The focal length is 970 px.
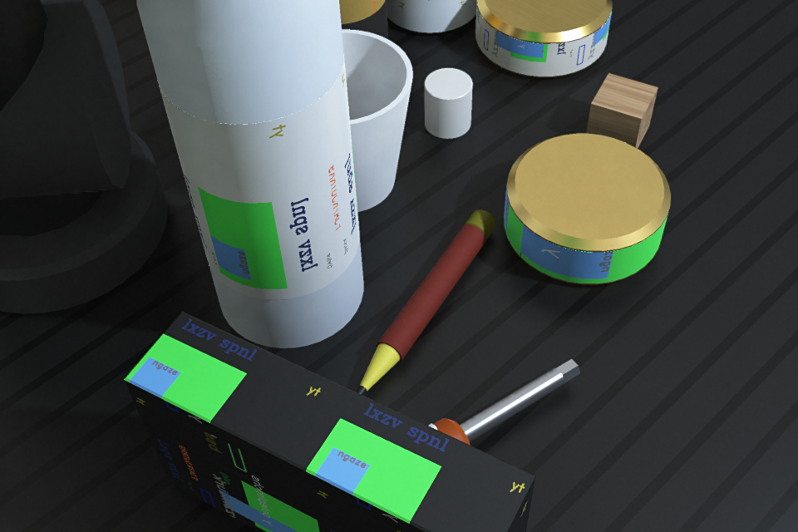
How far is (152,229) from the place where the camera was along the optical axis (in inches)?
20.47

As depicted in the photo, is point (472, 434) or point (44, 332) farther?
point (44, 332)

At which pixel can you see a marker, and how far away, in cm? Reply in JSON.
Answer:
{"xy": [428, 297], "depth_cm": 48.9}

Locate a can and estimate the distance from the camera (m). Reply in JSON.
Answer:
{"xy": [586, 209], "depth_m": 0.496}

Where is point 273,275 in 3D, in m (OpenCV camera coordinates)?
(-0.057, 0.004, 0.444)

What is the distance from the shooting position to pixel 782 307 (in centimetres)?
49.7

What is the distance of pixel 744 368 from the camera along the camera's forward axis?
0.474 meters

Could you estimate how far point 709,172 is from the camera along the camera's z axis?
22.01 inches

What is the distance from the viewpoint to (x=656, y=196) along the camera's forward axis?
500 mm

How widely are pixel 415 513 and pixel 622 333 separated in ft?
0.633

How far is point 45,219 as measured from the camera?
49.0 cm

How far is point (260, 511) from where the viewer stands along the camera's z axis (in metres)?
0.406

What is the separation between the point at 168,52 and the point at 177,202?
20.7 centimetres

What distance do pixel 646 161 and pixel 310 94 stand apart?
218mm

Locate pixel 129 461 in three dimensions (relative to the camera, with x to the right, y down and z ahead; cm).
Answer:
(-12.5, 9.1, 45.0)

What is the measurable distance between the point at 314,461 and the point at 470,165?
0.264 m

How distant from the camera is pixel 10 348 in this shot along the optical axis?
0.493 metres

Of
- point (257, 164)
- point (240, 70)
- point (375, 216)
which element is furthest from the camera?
point (375, 216)

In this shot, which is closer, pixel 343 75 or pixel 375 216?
pixel 343 75
